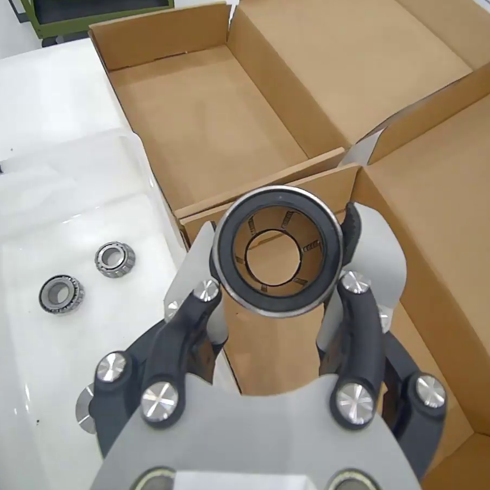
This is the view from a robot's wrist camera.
In this image, is the steel bushing @ column 114, row 259 narrower than 9 centimetres?
(A) No
(B) Yes

B

From this vantage point, how far off is the steel bushing @ column 114, row 259?
(A) 28 centimetres
(B) 20 centimetres
(C) 14 centimetres

A

